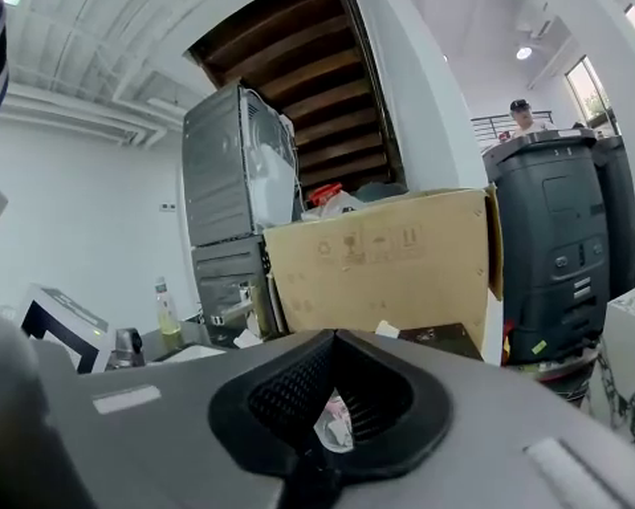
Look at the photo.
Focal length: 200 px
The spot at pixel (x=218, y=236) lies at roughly 94.7 cm from the camera.
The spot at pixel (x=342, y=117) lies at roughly 163.4 cm from the camera.
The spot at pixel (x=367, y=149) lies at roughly 186.0 cm from the camera.
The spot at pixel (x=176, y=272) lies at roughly 225.2 cm from the camera.
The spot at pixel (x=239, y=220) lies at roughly 88.2 cm from the camera.
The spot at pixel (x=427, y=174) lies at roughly 90.2 cm from the camera.
